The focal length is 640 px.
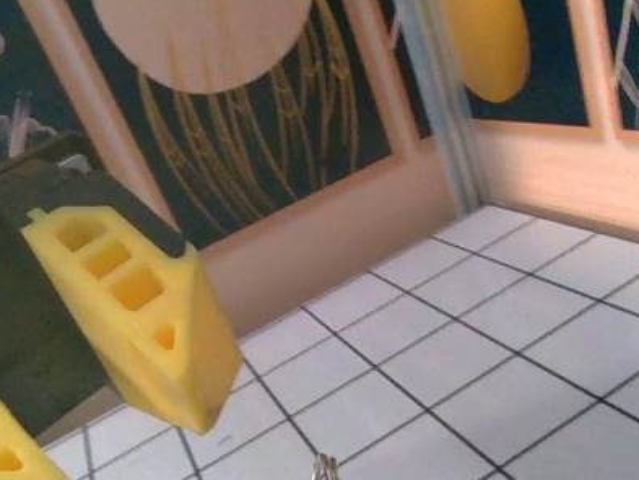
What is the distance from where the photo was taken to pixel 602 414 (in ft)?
1.54

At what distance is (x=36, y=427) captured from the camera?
175 mm

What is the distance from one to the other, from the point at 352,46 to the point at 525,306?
1.339ft

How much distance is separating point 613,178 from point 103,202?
65.8 centimetres

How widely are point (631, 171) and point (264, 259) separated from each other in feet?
1.45

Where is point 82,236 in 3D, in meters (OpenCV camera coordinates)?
(-0.056, -0.001, 0.151)

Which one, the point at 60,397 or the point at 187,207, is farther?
the point at 187,207

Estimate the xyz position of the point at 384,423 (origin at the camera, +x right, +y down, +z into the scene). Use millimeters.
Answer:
(57, 162, 553)

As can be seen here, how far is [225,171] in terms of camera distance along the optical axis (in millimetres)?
811

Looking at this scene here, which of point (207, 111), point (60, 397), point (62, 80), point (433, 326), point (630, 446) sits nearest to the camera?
point (60, 397)

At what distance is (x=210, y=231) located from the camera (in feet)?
2.68

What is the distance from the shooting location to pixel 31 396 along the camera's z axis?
0.570ft

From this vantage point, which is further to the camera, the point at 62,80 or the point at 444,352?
the point at 62,80

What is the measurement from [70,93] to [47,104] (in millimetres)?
28

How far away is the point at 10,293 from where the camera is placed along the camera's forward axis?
0.17 metres

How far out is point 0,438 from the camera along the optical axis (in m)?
0.11

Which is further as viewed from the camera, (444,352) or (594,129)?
(594,129)

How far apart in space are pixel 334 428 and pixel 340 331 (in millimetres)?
169

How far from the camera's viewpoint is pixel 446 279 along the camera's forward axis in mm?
750

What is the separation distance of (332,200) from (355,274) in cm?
10.8

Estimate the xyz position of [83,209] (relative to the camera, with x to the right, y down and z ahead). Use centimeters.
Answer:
(-5.6, -0.7, 15.3)

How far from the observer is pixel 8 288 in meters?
0.17

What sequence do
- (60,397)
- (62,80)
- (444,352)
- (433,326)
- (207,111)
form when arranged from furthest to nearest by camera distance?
(207,111) → (62,80) → (433,326) → (444,352) → (60,397)
